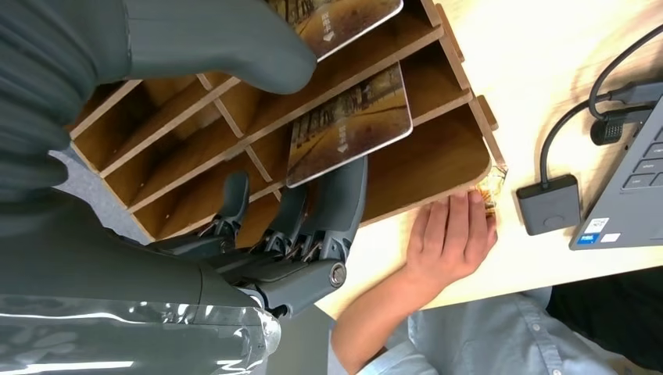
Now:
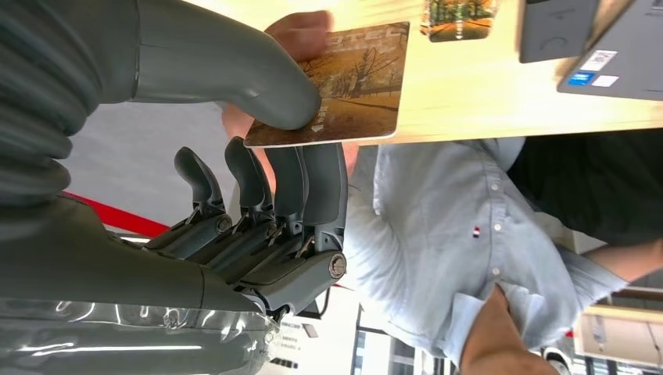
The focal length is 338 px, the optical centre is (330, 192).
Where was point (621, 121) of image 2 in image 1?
[640, 263]
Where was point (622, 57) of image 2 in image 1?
[615, 220]
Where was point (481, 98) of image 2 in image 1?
[500, 260]
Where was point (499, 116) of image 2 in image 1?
[522, 272]
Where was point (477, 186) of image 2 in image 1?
[517, 329]
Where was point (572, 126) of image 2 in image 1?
[595, 272]
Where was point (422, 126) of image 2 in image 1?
[451, 288]
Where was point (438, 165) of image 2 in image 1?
[471, 314]
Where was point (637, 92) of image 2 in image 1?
[643, 242]
